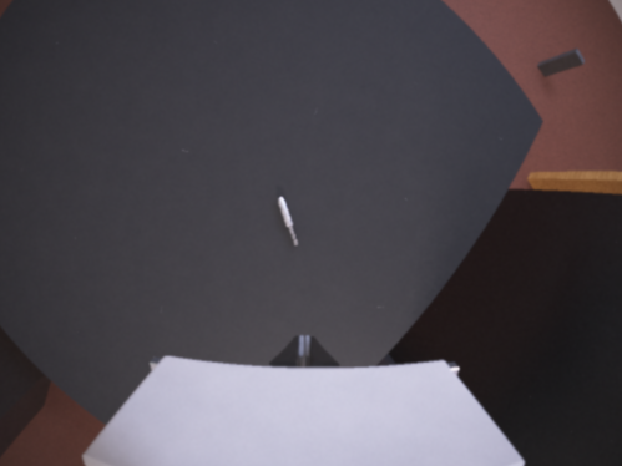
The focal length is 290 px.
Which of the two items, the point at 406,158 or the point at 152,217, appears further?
the point at 406,158

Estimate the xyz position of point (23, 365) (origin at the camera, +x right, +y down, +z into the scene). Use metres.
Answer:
(-1.457, 0.670, 0.813)

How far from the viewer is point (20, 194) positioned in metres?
0.33

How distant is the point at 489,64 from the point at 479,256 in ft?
1.73

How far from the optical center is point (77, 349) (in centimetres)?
38.1

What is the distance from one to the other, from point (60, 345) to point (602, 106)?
3.23 meters

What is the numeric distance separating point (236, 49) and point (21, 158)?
1.434ft

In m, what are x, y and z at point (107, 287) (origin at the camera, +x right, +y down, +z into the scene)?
(-0.327, 0.087, 0.377)

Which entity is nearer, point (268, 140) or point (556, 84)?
point (268, 140)

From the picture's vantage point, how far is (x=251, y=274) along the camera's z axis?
0.41 m

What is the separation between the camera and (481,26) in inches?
42.64

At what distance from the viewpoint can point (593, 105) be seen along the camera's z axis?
1.27 metres

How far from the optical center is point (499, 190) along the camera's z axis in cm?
44.6

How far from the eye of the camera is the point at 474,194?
439 mm

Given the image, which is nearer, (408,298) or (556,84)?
(408,298)

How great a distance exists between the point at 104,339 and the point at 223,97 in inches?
17.53

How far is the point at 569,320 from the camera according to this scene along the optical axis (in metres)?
0.38
